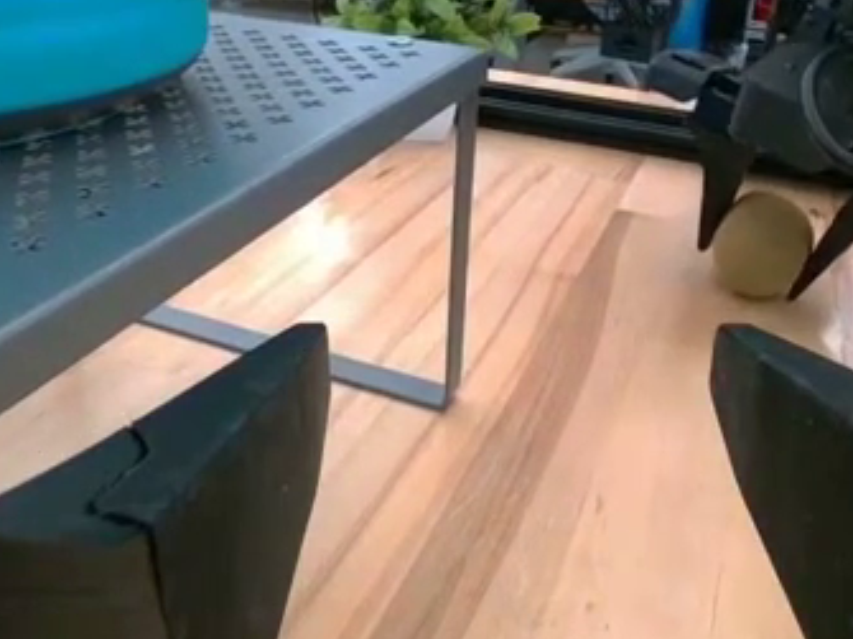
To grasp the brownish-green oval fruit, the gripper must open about 5cm.
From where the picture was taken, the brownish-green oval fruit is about 44cm away.
